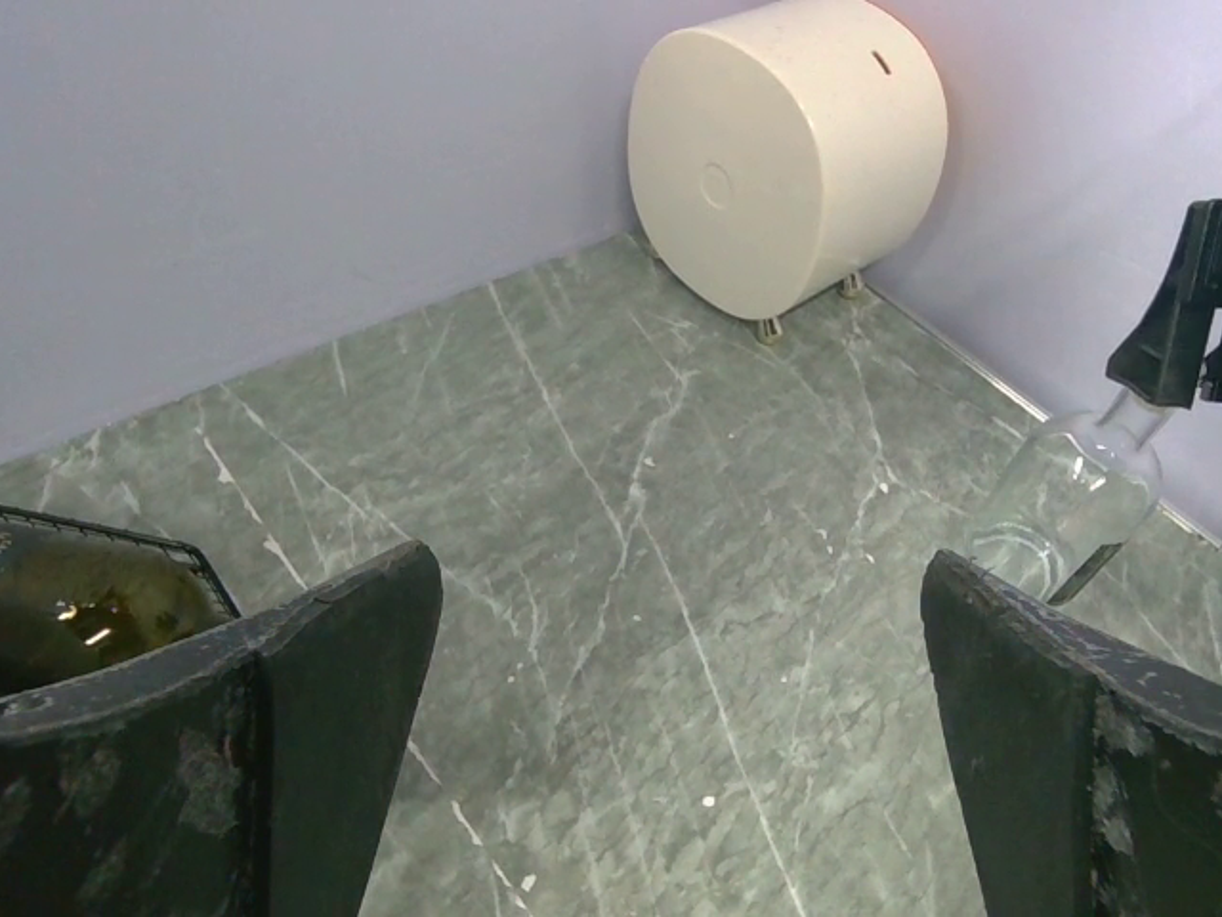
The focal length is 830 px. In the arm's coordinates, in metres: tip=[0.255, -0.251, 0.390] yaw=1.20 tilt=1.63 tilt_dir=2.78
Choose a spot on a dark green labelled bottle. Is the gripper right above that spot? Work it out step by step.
Dark green labelled bottle: at (21, 608)
Going straight down, the gripper lands: below the image
Gap right in the image ≈ -0.239 m
Gap up in the image ≈ 0.090 m
Image right, in the arm's axes = (cos(yaw), sin(yaw)) = (cos(1.20), sin(1.20)) = (0.362, 0.932)
Image up, in the arm's axes = (-sin(yaw), cos(yaw)) = (-0.932, 0.362)
Move = gap right × image right + gap up × image up = -0.239 × (0.362, 0.932) + 0.090 × (-0.932, 0.362) = (-0.170, -0.190) m
Target = tip + move = (0.255, -0.251) + (-0.170, -0.190) = (0.085, -0.441) m
Length of the move = √((-0.170)² + (-0.190)²) = 0.255 m
Lined up (within 0.02 m)? 0.255 ≥ 0.02, so no
